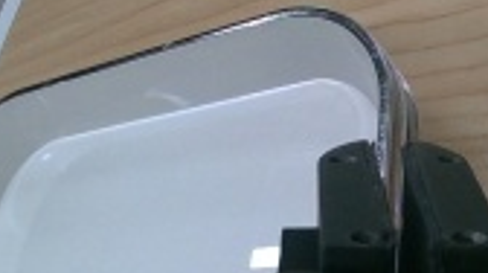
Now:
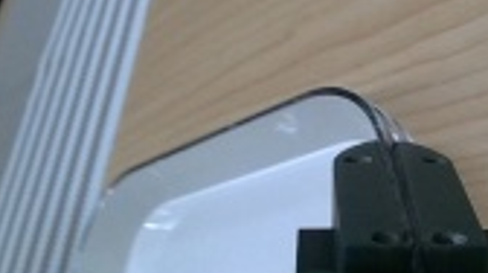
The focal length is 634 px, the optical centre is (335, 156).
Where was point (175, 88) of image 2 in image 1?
[80, 20]
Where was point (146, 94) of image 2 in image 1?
[41, 22]
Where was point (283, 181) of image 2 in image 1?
[214, 142]
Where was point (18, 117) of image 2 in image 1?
out of view
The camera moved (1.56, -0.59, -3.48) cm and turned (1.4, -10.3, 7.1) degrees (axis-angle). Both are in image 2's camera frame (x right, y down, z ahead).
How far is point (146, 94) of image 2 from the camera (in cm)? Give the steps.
In image 1: (41, 22)
Lens distortion: small
With the camera's turn undone = (41, 22) rotated by (-1.4, 10.3, -7.1) degrees = (159, 74)
Disparity in y = 74 - 94 = -20 px
Pixels from centre = 74 - 156 = -82 px
Depth = (focal length × move down - pixels from centre × move ahead) / disparity = (634 × (-0.59) - (-82) × (-3.48)) / (-20) = (-374.06 - 285.36) / (-20) = -659.42 / (-20) = 33.0 cm
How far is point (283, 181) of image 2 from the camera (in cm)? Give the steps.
In image 1: (214, 142)
Lens distortion: small
With the camera's turn undone = (214, 142) rotated by (-1.4, 10.3, -7.1) degrees = (329, 165)
Disparity in x = 329 - 283 = 46 px
Pixels from centre = 329 - 335 = -6 px
Depth = (focal length × move right - pixels from centre × move ahead) / disparity = (634 × 1.56 - (-6) × (-3.48)) / 46 = (989.04 - 20.88) / 46 = 968.16 / 46 = 21.0 cm
